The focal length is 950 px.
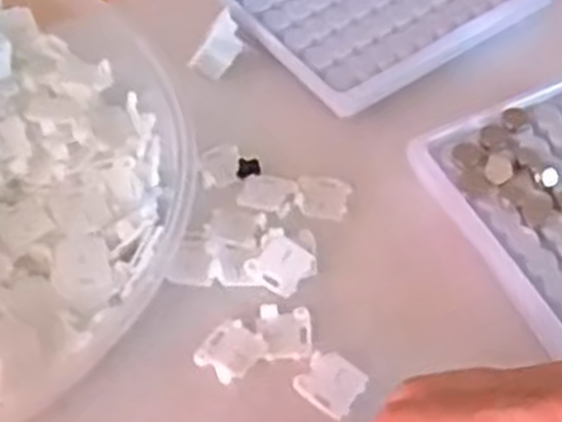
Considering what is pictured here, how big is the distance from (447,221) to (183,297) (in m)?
0.106

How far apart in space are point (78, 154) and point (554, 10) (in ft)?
0.755

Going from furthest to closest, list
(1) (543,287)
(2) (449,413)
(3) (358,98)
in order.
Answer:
(3) (358,98), (1) (543,287), (2) (449,413)

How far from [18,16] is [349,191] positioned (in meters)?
0.160

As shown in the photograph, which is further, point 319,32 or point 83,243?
point 319,32

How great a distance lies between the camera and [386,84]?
16.04 inches

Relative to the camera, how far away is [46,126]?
0.374 m

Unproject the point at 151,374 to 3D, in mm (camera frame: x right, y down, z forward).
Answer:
(-46, 58, 341)

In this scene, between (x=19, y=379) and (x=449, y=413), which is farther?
(x=19, y=379)

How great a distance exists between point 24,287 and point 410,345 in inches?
5.40

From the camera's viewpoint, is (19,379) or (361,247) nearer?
(19,379)

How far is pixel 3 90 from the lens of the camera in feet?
1.264

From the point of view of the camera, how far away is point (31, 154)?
1.209 ft

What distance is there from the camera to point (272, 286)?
35.8 cm

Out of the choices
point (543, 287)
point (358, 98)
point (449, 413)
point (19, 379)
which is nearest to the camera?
point (449, 413)

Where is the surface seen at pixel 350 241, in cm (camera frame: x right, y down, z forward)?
(2.7, 1.2, 37.0)

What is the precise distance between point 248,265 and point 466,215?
3.36 inches

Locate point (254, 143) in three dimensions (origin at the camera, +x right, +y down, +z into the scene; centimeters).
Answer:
(-1.1, -2.8, 40.1)

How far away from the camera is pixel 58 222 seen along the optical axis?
13.86 inches

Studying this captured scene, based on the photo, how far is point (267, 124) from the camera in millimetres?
407

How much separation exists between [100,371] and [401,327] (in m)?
0.109

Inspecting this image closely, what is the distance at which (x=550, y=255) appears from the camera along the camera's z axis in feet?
1.145

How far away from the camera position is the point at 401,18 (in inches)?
17.05
